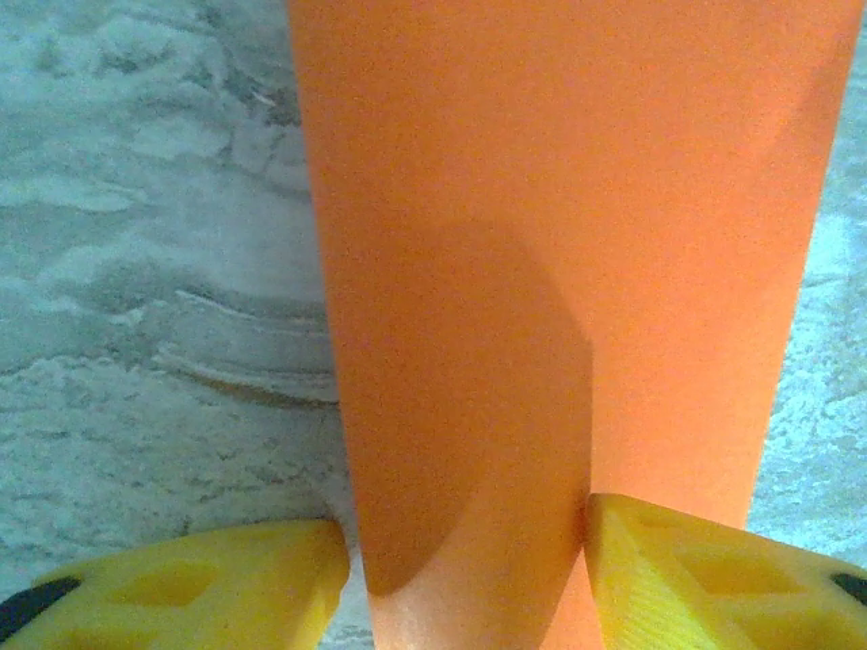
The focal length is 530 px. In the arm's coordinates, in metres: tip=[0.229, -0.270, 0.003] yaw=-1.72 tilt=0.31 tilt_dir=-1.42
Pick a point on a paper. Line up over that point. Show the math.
Paper: at (543, 244)
Where the gripper would land: (447, 525)
Offset right in the picture ≈ 0.015 m
Offset up in the picture ≈ 0.050 m
Picture right, in the arm's axes = (cos(yaw), sin(yaw)) = (cos(-1.72), sin(-1.72)) = (-0.149, -0.989)
Picture up, in the arm's axes = (-sin(yaw), cos(yaw)) = (0.989, -0.149)
Move = offset right * picture right + offset up * picture up = 0.015 * (-0.149, -0.989) + 0.050 * (0.989, -0.149) = (0.047, -0.022) m
Target = tip + move = (0.229, -0.270) + (0.047, -0.022) = (0.276, -0.292) m
Length of the move = sqrt(0.047^2 + (-0.022)^2) = 0.052 m
Lined up to begin with (within 0.02 m)? 0.052 >= 0.02, so no
